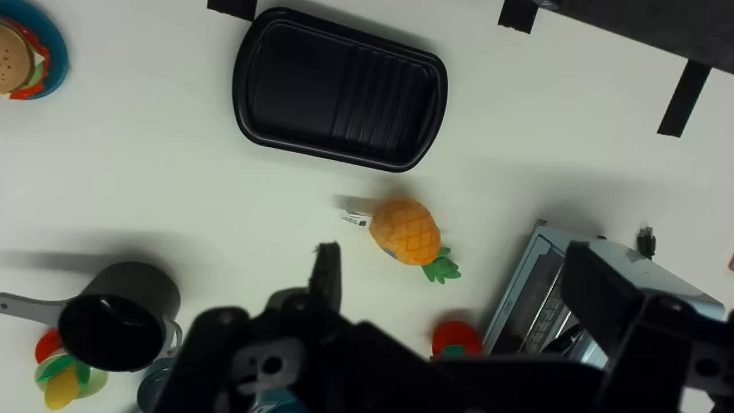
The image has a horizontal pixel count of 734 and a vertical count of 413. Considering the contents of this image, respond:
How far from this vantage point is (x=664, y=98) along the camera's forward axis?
63.1 cm

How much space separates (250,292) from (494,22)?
49.1 cm

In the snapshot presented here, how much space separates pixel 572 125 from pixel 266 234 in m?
0.465

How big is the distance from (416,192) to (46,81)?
447 mm

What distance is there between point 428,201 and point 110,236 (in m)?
0.422

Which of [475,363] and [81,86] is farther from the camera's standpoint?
[81,86]

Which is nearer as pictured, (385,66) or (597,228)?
(385,66)

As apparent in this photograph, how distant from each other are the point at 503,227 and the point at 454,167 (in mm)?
140

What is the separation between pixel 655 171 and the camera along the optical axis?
2.241 ft

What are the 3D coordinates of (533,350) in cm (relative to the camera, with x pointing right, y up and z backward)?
(24.6, -21.3, -62.9)

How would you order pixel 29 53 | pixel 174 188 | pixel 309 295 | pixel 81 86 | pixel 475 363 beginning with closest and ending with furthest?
1. pixel 475 363
2. pixel 309 295
3. pixel 29 53
4. pixel 81 86
5. pixel 174 188

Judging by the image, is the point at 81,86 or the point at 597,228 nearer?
the point at 81,86

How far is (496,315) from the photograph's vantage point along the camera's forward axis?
0.707 metres

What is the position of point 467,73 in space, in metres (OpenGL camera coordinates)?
(0.129, 0.175, -0.548)

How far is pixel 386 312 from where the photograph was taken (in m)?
0.677

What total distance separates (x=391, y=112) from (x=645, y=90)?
38.8cm

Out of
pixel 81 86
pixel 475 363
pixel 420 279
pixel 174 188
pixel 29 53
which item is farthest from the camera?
pixel 420 279

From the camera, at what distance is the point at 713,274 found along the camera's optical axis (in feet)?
2.679

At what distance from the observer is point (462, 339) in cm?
67.8

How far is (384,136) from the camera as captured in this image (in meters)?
0.551

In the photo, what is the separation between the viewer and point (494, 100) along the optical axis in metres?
0.571

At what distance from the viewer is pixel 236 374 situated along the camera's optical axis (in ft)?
0.311

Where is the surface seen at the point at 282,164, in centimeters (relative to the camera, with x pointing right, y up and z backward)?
(-11.0, 5.6, -54.2)
